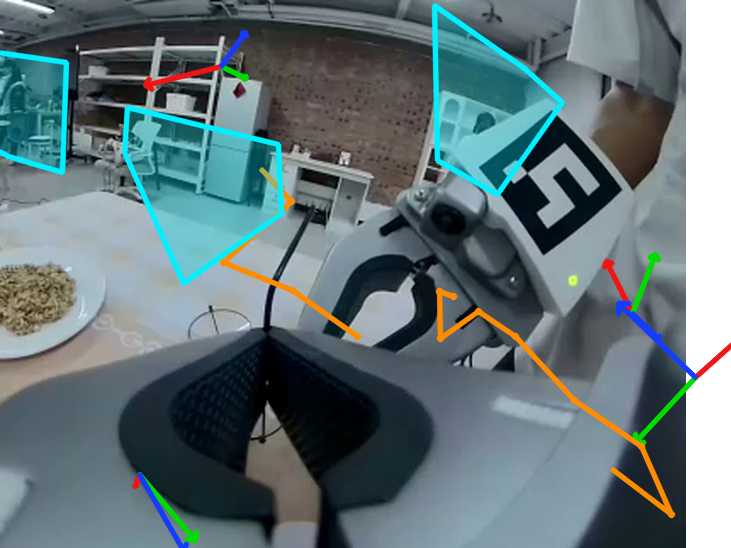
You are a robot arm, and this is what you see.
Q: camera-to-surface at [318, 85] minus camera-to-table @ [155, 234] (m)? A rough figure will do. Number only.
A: 2.4
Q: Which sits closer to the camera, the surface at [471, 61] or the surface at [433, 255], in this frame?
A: surface at [433, 255]
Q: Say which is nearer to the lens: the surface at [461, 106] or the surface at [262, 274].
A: surface at [262, 274]
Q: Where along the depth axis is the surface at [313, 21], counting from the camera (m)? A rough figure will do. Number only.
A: 2.1
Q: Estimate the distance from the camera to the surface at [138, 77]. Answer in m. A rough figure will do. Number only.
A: 1.9
